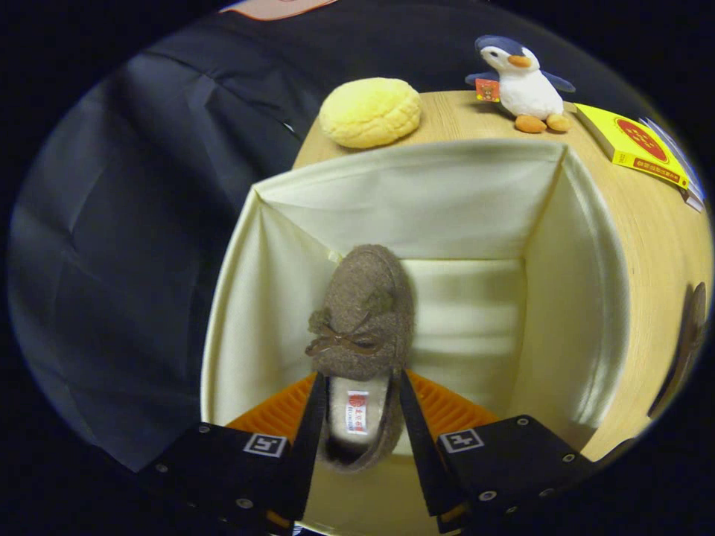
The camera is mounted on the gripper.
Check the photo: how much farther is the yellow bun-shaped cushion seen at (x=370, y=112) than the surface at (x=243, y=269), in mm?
110 mm
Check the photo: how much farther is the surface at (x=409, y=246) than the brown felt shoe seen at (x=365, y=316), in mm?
65 mm
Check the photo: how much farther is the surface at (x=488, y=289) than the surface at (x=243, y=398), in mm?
91 mm
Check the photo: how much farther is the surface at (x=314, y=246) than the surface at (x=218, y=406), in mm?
110 mm
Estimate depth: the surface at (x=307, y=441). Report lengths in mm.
71 mm
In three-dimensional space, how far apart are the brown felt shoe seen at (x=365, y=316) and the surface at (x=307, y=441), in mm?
106 mm
